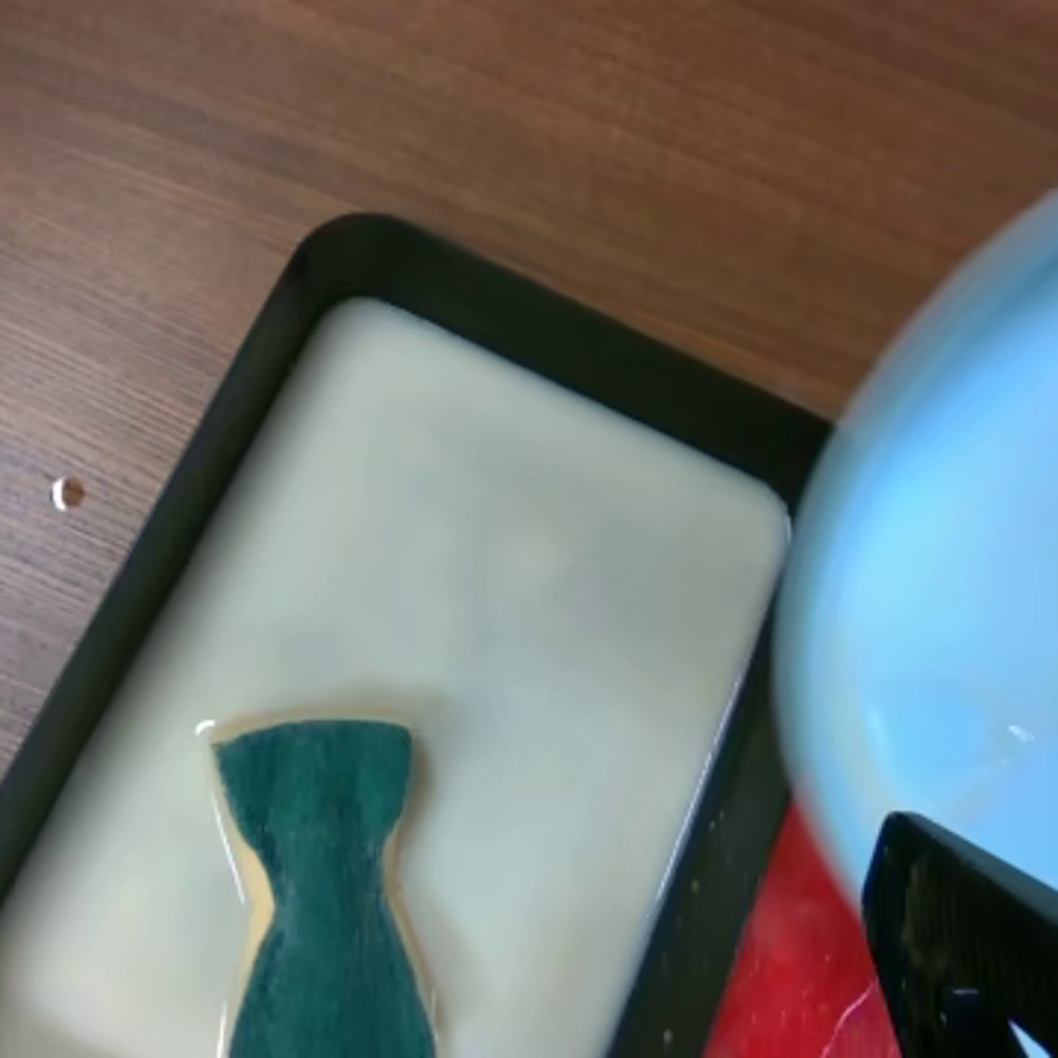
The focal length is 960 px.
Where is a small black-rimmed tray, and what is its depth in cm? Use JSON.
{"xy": [465, 539], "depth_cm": 30.2}
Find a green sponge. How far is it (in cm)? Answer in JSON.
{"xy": [315, 774], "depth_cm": 25.2}
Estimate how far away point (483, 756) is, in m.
0.29
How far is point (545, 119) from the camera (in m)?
0.35
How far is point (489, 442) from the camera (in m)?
0.31
